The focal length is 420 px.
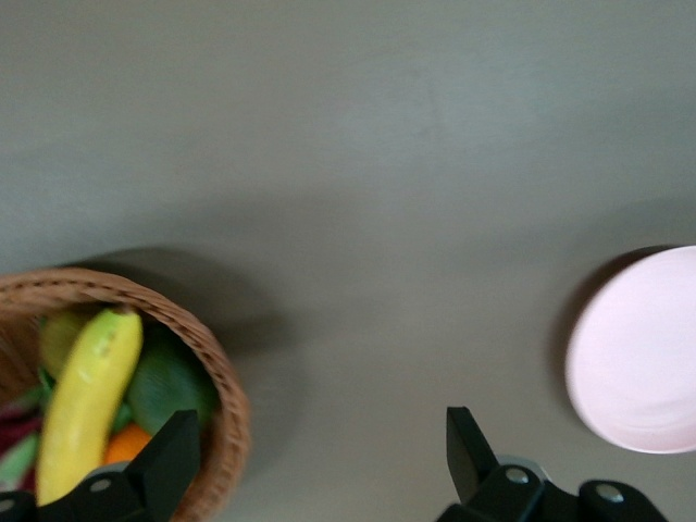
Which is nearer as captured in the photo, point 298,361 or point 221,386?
point 221,386

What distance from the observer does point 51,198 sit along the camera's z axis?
339mm

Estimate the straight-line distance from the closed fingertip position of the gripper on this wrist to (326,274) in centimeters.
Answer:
20.7

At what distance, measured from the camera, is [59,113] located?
0.326 m

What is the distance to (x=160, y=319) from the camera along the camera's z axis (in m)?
0.296

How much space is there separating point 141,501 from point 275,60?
1.008ft

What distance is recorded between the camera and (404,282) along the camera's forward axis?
369mm

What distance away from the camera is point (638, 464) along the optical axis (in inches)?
16.52

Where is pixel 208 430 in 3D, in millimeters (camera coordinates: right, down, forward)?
(-116, 136, 340)

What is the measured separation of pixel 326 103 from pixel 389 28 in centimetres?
7.4

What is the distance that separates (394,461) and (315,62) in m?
0.366

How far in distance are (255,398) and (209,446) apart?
0.184 feet

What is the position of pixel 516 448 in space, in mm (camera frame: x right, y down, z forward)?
(162, 183, 410)

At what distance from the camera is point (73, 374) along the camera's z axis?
28.0 centimetres

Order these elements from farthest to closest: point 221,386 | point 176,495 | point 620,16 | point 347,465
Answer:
point 347,465 → point 620,16 → point 221,386 → point 176,495

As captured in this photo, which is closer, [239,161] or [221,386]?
[221,386]

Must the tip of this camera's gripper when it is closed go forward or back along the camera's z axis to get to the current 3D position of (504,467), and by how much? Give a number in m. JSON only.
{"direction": "back", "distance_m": 0.055}

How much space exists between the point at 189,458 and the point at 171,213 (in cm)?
25.1

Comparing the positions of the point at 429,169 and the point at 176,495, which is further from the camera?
the point at 429,169

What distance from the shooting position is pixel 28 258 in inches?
13.74

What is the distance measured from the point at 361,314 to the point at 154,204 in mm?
197

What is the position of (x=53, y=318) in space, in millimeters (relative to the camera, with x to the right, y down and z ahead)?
(-220, 41, 309)

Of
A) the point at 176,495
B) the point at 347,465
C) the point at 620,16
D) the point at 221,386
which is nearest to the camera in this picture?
the point at 176,495

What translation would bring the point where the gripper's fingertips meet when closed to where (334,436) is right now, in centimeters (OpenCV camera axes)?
(-0.5, 10.6, 23.6)

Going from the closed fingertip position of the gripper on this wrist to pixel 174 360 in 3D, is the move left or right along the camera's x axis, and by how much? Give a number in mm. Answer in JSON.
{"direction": "left", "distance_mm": 118}

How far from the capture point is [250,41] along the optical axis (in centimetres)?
32.1

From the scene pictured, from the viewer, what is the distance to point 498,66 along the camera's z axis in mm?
332
